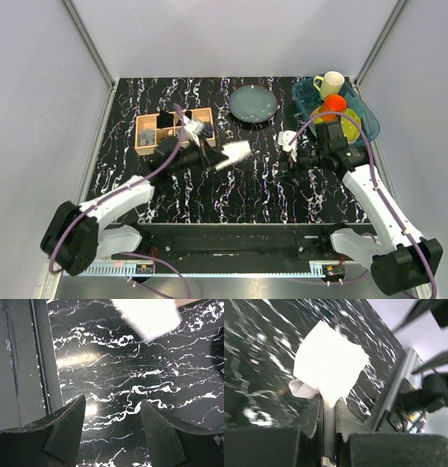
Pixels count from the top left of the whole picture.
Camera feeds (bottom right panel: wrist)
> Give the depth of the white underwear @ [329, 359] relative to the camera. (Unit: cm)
around 13.4cm
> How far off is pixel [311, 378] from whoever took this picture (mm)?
around 138mm
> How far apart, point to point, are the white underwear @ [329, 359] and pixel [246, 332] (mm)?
around 249mm
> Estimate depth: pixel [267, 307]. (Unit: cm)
around 35.8cm
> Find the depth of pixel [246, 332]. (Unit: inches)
around 12.2in
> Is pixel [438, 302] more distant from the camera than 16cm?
yes
